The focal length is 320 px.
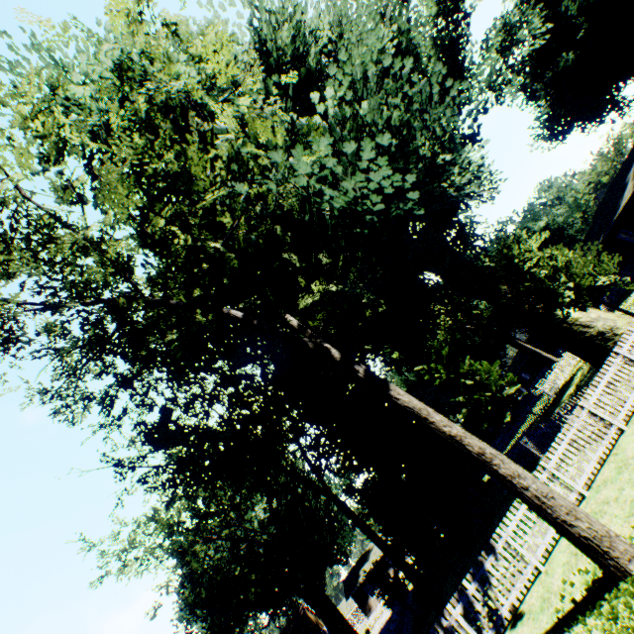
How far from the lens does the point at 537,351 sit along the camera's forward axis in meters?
43.8

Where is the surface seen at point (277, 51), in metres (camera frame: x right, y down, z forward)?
(-2.40, -16.28, 19.41)

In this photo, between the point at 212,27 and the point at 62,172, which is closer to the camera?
the point at 212,27

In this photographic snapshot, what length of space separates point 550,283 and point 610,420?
249 inches

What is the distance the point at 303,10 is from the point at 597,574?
2601 centimetres

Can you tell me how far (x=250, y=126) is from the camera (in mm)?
9016

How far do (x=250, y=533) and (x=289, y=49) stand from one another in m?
45.6

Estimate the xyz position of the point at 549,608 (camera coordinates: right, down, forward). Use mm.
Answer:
(5267, 6615, 7188)

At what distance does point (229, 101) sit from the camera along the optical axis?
20781 mm

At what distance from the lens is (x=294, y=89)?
69.8 ft

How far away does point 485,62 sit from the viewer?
27078 mm

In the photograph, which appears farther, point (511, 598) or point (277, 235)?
point (277, 235)

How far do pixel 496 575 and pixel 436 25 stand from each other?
36.1 m

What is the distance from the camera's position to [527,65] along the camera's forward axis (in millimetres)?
41938

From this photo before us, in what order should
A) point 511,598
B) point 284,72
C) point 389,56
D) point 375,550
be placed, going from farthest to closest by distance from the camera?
1. point 375,550
2. point 284,72
3. point 389,56
4. point 511,598

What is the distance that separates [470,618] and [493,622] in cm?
58

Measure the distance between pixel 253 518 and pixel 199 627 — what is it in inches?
474

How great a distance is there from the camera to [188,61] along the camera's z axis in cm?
1906

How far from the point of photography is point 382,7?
82.8 ft

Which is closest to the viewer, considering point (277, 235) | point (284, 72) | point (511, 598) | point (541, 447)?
point (511, 598)

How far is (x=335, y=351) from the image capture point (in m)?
9.30

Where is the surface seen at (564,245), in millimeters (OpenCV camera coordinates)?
(44369, -12893, 56906)

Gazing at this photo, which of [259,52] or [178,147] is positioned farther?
[259,52]
